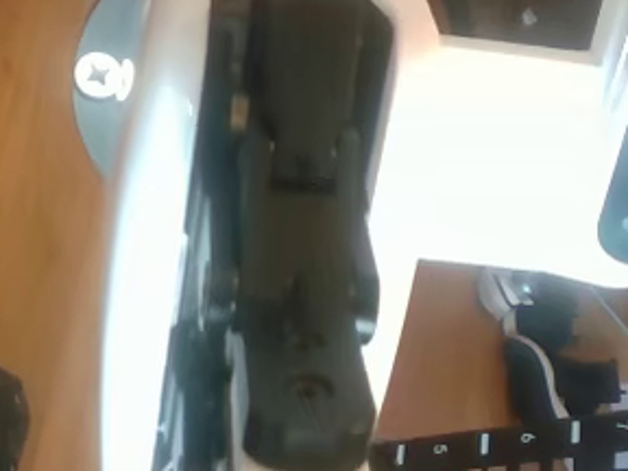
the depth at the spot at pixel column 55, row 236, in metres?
2.055 metres
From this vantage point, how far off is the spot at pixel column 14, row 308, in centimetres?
195.3 centimetres
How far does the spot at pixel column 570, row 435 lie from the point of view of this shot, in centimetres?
60.8 centimetres
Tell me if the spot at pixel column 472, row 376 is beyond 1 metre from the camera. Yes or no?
yes
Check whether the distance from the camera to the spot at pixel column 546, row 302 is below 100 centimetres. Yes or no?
no
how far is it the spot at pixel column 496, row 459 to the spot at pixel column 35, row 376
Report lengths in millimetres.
1438 millimetres
